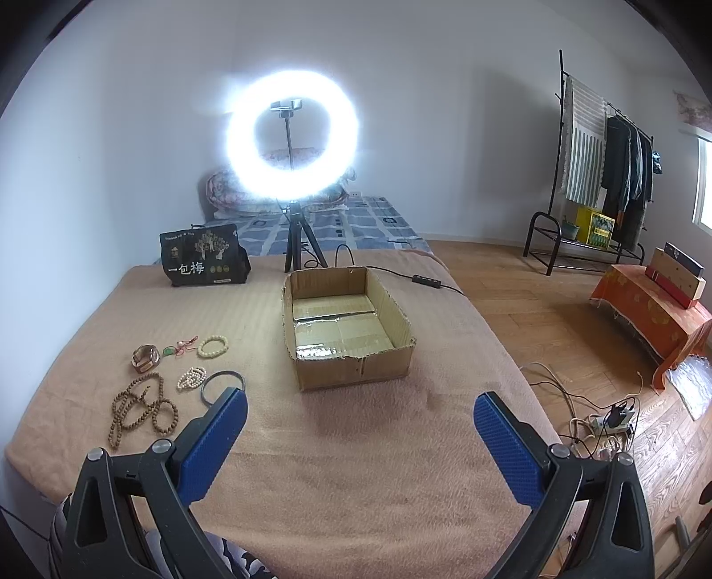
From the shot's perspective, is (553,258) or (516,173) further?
(516,173)

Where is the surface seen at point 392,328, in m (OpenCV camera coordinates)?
(0.056, 0.032, 0.446)

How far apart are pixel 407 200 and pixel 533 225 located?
3.185 ft

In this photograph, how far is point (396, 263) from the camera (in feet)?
2.39

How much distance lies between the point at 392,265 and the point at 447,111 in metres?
1.49

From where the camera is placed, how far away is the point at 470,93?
1.32 m

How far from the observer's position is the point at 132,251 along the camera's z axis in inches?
26.38

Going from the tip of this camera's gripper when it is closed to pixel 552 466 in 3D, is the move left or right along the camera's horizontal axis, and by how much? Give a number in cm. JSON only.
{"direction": "right", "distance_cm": 5.5}

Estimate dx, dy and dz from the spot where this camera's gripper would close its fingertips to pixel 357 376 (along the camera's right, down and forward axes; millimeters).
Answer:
(-2, 52, 228)

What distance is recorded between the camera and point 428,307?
555mm

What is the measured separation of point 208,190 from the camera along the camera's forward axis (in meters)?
1.11

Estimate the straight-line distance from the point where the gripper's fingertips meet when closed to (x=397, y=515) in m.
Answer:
0.20

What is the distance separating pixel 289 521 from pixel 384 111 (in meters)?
1.93

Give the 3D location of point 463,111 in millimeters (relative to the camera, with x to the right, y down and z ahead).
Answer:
(723, -1353, 1406)

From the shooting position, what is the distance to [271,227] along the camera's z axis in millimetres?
1061

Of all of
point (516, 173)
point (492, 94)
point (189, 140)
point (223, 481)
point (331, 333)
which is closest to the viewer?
point (223, 481)

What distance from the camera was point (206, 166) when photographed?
115.1 cm

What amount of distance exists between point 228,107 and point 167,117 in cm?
71.4

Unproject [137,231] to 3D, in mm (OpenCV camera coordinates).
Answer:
(-761, -270, 689)

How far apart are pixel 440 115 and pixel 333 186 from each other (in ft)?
3.25

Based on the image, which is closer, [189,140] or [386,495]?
[386,495]

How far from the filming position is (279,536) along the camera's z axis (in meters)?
0.19

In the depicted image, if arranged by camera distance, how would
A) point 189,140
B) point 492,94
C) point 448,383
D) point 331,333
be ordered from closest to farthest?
point 448,383, point 331,333, point 189,140, point 492,94

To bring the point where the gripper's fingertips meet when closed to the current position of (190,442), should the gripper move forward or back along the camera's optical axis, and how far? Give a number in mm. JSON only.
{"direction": "back", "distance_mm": 63}

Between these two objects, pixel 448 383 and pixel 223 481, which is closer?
pixel 223 481

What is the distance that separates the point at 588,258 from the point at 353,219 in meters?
2.33

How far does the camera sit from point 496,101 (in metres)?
1.34
